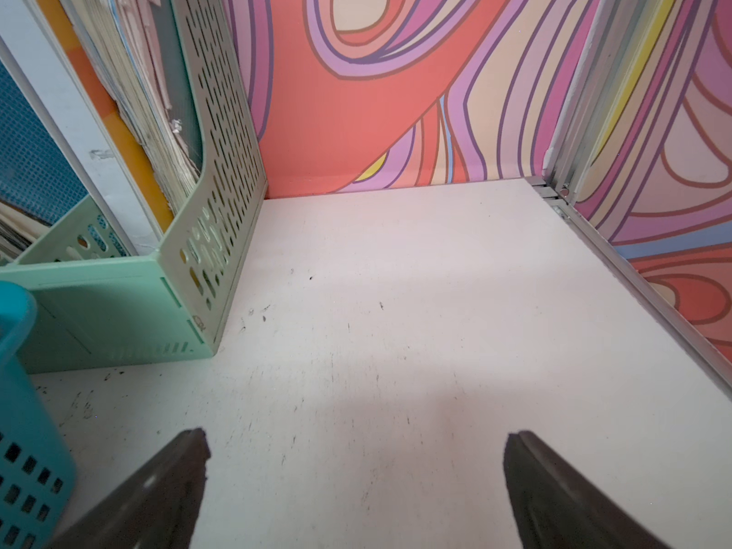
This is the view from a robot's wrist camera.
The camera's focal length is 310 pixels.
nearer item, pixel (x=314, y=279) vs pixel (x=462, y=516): Pixel (x=462, y=516).
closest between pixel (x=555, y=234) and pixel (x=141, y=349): Pixel (x=141, y=349).
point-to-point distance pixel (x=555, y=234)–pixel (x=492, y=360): 18.3 centimeters.
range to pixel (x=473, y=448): 18.0 centimeters.
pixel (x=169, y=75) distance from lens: 20.5 centimeters.
